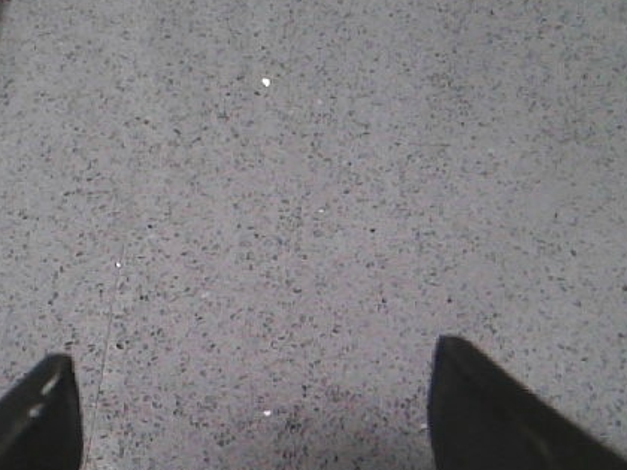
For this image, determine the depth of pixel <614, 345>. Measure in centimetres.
about 34.5 cm
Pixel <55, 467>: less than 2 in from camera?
no
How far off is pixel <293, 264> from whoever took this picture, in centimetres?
about 34.7 cm
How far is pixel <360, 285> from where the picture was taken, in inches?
about 13.6 in
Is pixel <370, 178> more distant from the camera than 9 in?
yes
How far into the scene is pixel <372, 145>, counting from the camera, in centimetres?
about 38.3 cm
